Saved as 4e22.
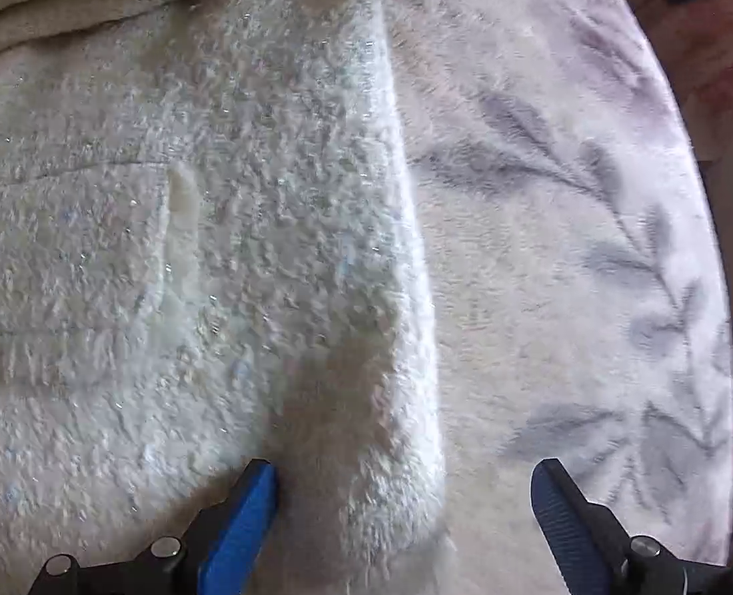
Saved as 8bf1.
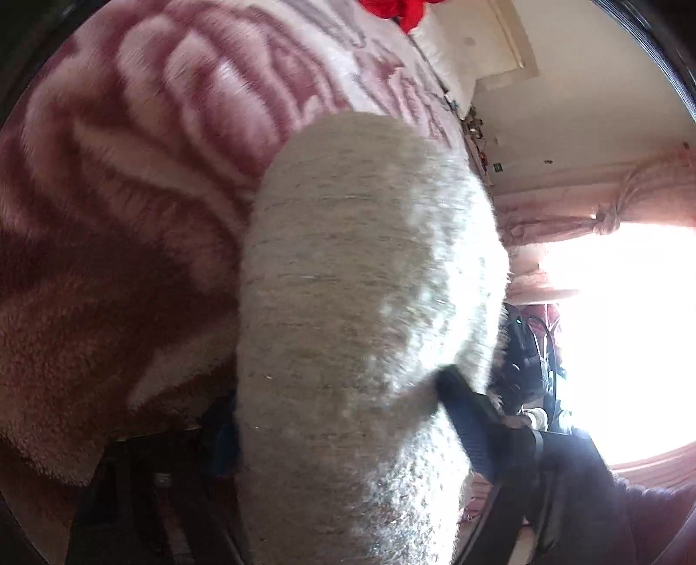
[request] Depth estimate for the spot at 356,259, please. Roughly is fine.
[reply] About 101 millimeters.
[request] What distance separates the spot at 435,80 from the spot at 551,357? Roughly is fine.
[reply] That's roughly 1525 millimeters.
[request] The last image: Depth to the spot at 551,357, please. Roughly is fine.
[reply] About 1217 millimeters from the camera.
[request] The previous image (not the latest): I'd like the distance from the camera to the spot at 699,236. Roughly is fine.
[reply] It's roughly 243 millimeters from the lens.
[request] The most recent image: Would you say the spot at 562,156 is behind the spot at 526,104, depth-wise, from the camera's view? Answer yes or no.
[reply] Yes.
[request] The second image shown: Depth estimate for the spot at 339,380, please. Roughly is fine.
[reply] Around 94 millimeters.
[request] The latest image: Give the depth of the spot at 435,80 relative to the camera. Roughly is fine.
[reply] Close to 734 millimeters.
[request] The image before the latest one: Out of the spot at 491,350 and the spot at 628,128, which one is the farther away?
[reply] The more distant is the spot at 628,128.
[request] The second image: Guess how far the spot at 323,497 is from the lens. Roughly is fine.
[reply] Close to 86 millimeters.
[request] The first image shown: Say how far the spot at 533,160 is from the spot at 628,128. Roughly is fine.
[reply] About 114 millimeters.
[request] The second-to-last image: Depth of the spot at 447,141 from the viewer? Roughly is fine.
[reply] Maybe 188 millimeters.
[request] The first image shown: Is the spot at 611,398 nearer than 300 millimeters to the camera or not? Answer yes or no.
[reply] Yes.
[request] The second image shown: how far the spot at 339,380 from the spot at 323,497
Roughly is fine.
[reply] About 54 millimeters, straight-line.
